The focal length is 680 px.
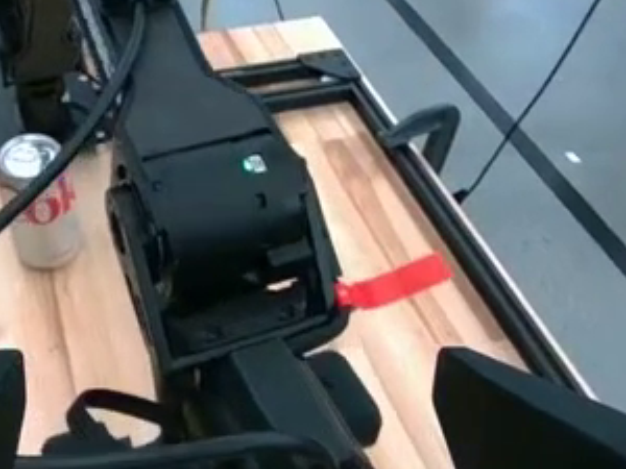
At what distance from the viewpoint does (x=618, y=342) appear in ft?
5.95

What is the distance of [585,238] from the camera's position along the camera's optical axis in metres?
2.05

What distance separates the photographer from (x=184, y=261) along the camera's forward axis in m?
0.24

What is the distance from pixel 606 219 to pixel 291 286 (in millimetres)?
2012

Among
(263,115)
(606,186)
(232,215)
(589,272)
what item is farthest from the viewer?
(606,186)

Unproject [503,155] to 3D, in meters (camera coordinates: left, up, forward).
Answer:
(-0.568, 0.242, 2.252)

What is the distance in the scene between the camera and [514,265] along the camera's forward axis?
1936 mm

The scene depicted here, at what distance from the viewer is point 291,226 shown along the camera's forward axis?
0.868ft

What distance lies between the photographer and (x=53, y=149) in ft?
1.83

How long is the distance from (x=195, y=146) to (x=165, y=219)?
34mm

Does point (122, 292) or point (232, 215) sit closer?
point (232, 215)

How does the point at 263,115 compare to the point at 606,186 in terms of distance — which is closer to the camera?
the point at 263,115

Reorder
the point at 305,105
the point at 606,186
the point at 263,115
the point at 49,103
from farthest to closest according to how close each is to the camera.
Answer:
the point at 606,186 > the point at 305,105 > the point at 49,103 > the point at 263,115

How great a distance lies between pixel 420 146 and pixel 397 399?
13.27 inches

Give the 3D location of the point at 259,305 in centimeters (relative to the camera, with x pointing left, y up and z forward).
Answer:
(2.2, -2.8, 26.9)

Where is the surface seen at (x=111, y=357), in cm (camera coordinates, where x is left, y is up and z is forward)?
(17.6, -10.8, 56.9)

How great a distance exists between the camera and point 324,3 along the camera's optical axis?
2723mm

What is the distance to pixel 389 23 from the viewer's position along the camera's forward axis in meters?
2.69

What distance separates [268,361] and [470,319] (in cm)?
44.2

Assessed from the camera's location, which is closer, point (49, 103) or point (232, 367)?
point (232, 367)

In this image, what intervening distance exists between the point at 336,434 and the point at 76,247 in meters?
0.46

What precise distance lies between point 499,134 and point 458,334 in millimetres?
1778

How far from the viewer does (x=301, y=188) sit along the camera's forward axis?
0.867ft
